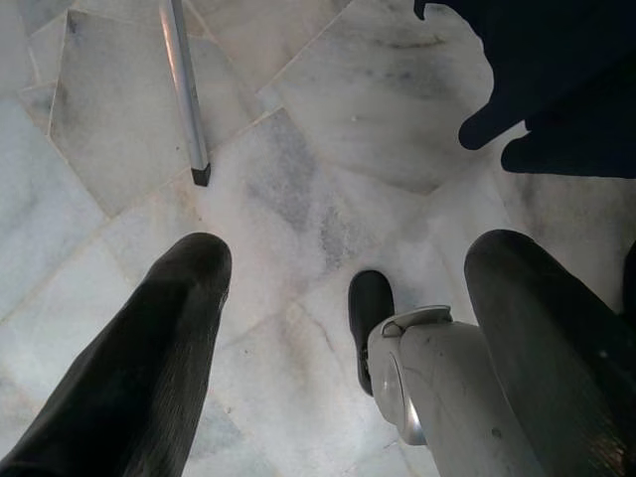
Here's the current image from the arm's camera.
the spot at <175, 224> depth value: 0.624 metres.
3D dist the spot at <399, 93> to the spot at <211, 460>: 0.654 metres.
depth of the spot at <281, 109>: 0.621 metres.
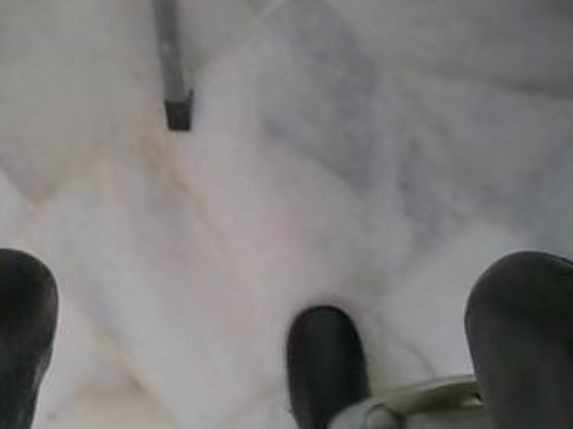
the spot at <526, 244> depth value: 0.642 metres.
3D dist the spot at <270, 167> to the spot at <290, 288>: 0.111 metres.
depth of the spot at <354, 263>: 0.635 metres.
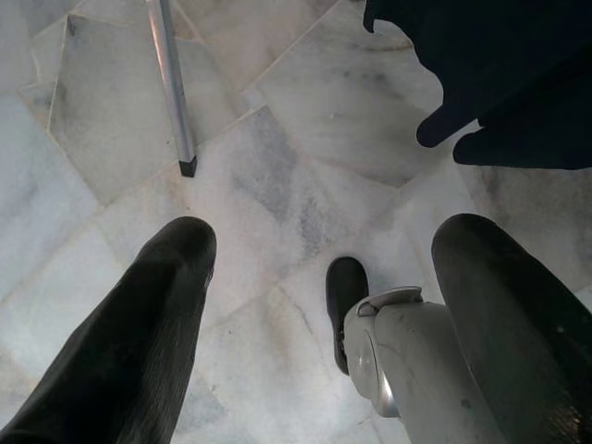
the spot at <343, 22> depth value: 0.627 metres.
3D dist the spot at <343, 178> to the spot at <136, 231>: 0.362 metres.
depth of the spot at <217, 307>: 0.624 metres.
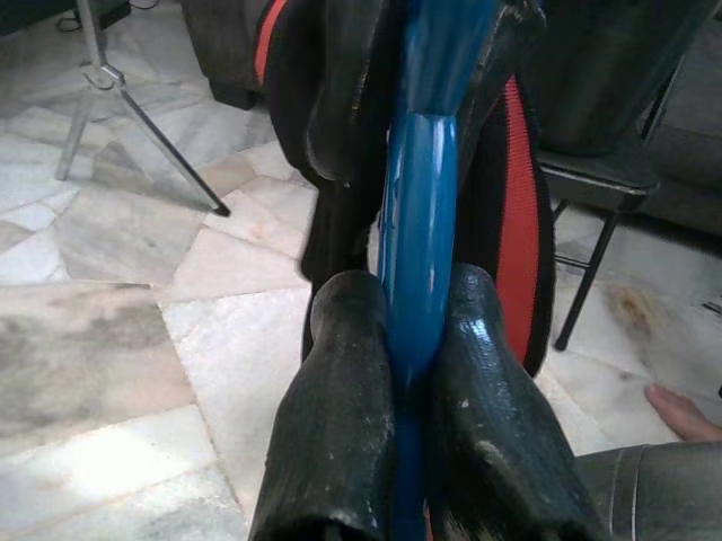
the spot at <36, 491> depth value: 0.677 metres.
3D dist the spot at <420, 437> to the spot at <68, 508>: 0.815 metres.
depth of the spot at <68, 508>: 0.668 metres.
